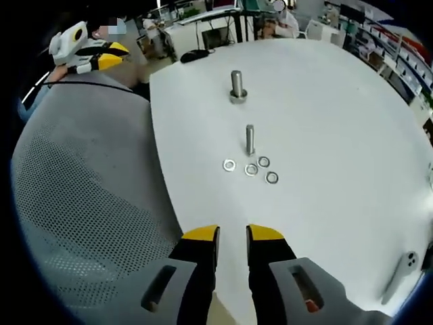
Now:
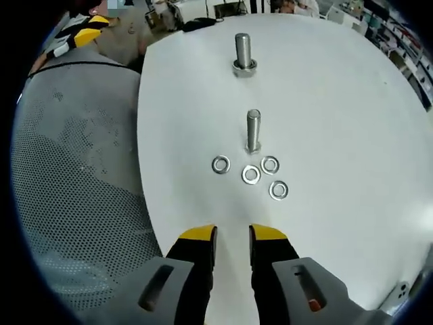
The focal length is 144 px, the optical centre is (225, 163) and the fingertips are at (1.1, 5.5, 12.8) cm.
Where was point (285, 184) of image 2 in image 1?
[275, 173]
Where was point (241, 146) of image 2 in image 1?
[242, 151]
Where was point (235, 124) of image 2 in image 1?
[235, 137]
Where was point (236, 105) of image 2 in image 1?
[234, 123]
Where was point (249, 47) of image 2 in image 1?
[241, 80]
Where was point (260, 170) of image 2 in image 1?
[256, 166]
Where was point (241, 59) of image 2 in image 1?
[236, 90]
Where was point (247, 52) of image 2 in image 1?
[240, 85]
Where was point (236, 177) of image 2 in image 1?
[240, 172]
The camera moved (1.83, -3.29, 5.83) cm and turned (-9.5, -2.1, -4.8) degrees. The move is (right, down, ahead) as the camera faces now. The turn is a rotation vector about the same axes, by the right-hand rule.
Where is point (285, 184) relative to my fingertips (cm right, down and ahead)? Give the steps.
Match in image 1: (275, 173)
Lens distortion: small
Corrected for the turn = (275, 173) rotated by (9.5, 2.1, 4.8) degrees = (281, 154)
Disparity in y = 154 - 184 = -30 px
Pixels from centre = 154 - 163 = -9 px
Depth = (focal length · move down - pixels from centre · move ahead) / disparity = (144 · (-3.29) - (-9) · 5.83) / (-30) = (-473.76 - (-52.47)) / (-30) = -421.29 / (-30) = 14.0 cm
Right of the camera ≈ 6.3 cm
Down from the camera ≈ 2.2 cm
From the fingertips = (right, down, depth) - fingertips = (6.3, 2.2, 14.0) - (1.1, 5.5, 12.8) = (5.2, -3.3, 1.2) cm
Between the fingers? no
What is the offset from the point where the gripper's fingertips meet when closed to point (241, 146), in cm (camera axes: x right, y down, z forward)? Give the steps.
Match in image 1: (242, 151)
Lens distortion: small
Corrected for the turn = (242, 151) rotated by (9.5, 2.1, 4.8) degrees = (250, 128)
Disparity in y = 128 - 146 = -18 px
Pixels from centre = 128 - 163 = -35 px
Depth = (focal length · move down - pixels from centre · move ahead) / disparity = (144 · (-3.29) - (-35) · 5.83) / (-18) = (-473.76 - (-204.05)) / (-18) = -269.71 / (-18) = 15.0 cm
Right of the camera = (x - centre x) · depth / focal length = (241 - 225) · 15.0 / 144 = 1.7 cm
Down from the camera = (y - centre y) · depth / focal length = (146 - 163) · 15.0 / 144 = -1.8 cm
From the fingertips = (right, down, depth) - fingertips = (1.7, -1.8, 15.0) - (1.1, 5.5, 12.8) = (0.6, -7.3, 2.2) cm
Between the fingers? no
